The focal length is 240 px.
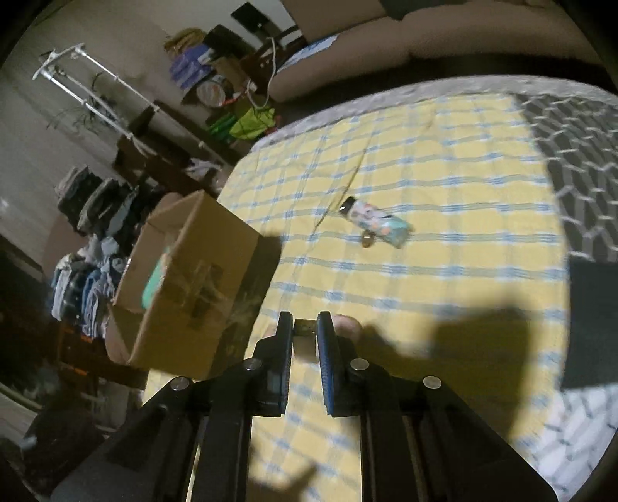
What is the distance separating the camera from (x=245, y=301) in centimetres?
22.5

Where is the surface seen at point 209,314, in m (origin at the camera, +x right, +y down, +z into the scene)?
(-0.082, 0.050, 0.193)

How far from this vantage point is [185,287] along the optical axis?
6.87 inches

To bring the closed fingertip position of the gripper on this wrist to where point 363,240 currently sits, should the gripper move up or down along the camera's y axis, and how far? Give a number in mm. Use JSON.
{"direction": "up", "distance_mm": 51}

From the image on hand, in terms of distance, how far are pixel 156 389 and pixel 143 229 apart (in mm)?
280

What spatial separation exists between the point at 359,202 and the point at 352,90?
74.8 centimetres

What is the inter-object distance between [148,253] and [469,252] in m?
0.43

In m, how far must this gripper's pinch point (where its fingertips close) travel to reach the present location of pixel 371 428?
0.08

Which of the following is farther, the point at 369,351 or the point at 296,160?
the point at 296,160

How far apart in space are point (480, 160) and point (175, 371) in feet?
1.09

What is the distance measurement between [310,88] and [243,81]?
0.89 m

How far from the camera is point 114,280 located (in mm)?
723

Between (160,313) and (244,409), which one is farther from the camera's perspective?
(160,313)

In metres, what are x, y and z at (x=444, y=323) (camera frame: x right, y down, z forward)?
(0.096, 0.046, 0.136)

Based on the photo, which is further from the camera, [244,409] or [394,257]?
[394,257]

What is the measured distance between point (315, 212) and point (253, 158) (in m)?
0.28

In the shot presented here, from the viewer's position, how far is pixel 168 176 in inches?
30.87

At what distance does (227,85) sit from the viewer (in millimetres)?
1235

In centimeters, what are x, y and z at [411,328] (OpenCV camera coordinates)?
(7.6, 5.0, 14.9)

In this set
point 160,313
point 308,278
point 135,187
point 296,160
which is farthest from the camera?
point 135,187

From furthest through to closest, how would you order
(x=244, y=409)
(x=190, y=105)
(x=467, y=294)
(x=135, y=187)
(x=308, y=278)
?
(x=190, y=105) → (x=135, y=187) → (x=308, y=278) → (x=467, y=294) → (x=244, y=409)

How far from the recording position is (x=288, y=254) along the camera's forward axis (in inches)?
9.91

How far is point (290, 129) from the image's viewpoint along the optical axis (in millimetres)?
423

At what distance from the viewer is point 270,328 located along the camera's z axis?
0.21 m

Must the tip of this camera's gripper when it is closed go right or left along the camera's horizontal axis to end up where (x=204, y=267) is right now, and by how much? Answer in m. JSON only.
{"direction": "left", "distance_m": 0.085}

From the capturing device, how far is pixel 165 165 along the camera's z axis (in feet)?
2.52

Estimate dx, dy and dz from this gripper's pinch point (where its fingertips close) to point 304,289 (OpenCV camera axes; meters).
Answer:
(0.000, -0.007, 0.089)
